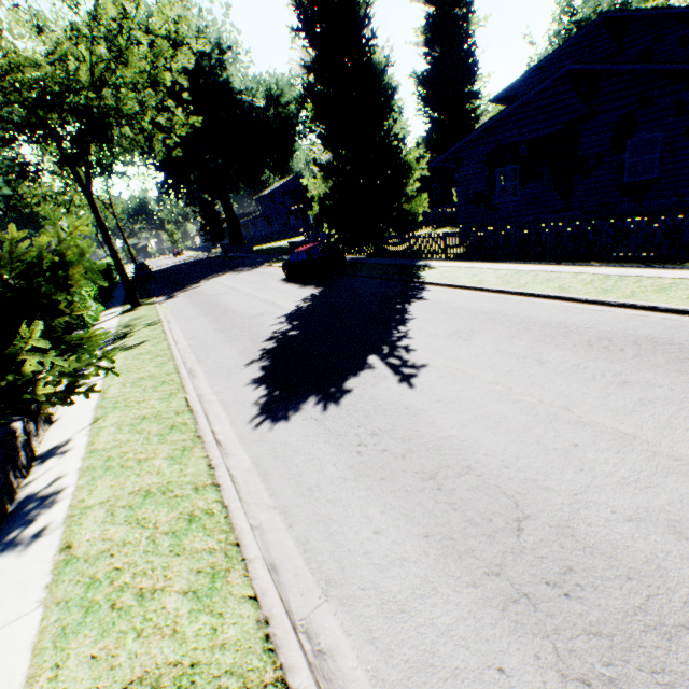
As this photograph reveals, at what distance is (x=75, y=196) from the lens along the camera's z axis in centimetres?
6031

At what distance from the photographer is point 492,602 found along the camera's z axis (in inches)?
115

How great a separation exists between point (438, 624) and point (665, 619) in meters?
1.67

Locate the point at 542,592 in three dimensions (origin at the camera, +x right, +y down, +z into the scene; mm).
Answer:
(1665, 2092, 2904)

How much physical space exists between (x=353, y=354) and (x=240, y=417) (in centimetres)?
298

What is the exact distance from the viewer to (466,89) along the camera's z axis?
39.0m

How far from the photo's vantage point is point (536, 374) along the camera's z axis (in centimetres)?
594

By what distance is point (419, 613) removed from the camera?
2.95m

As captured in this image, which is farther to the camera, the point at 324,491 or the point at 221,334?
the point at 221,334

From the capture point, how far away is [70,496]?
522 cm

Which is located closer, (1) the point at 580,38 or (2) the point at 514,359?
(2) the point at 514,359

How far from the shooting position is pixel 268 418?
6.38m

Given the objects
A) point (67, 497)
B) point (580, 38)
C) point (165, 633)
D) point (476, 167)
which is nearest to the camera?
point (165, 633)

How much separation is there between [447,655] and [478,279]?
35.9ft

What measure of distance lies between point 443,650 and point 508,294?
367 inches

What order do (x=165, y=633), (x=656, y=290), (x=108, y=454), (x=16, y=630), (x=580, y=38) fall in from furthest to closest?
(x=580, y=38) > (x=656, y=290) > (x=108, y=454) > (x=16, y=630) > (x=165, y=633)

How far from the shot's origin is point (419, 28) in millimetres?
36469

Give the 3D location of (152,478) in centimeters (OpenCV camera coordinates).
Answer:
(-291, 203, 522)

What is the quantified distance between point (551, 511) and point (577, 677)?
1399 millimetres

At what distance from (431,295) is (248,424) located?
7.68m

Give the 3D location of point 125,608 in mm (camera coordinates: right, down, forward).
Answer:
(-2157, 2603, 3393)

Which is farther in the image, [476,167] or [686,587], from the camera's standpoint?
[476,167]

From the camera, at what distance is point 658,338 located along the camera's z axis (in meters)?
6.24
